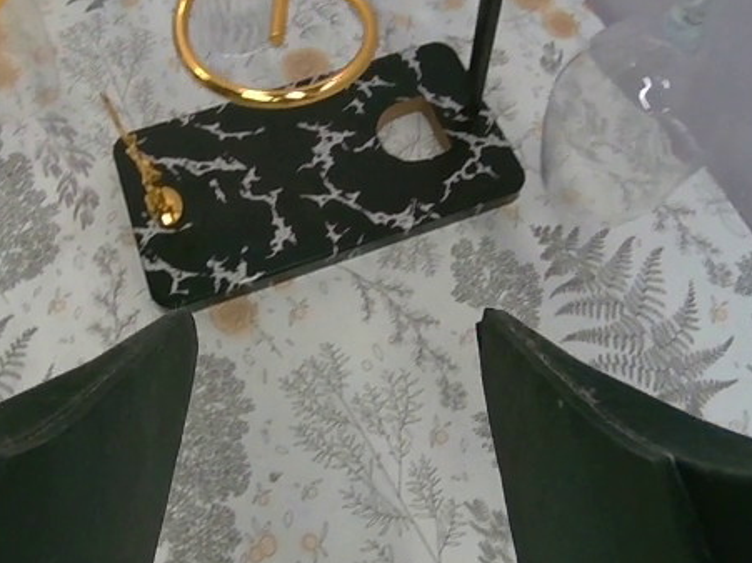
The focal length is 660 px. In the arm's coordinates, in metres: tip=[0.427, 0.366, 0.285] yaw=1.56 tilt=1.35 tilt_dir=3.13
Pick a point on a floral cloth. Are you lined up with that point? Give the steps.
Floral cloth: at (335, 508)
Where the gripper would land if lowered vertically: (337, 480)
Gap right in the image ≈ -0.001 m
Gap up in the image ≈ -0.015 m
Image right, in the arm's axes = (cos(yaw), sin(yaw)) = (cos(1.56), sin(1.56)) = (0.011, 1.000)
Image up, in the arm's axes = (-sin(yaw), cos(yaw)) = (-1.000, 0.011)
Move = gap right × image right + gap up × image up = -0.001 × (0.011, 1.000) + (-0.015) × (-1.000, 0.011) = (0.015, -0.001) m
New position = tip + move = (0.427, 0.366) + (0.015, -0.001) = (0.442, 0.365) m
Distance to move = √(0.015² + (-0.001)²) = 0.015 m
Lined up (within 0.02 m)? 0.015 < 0.02, so yes
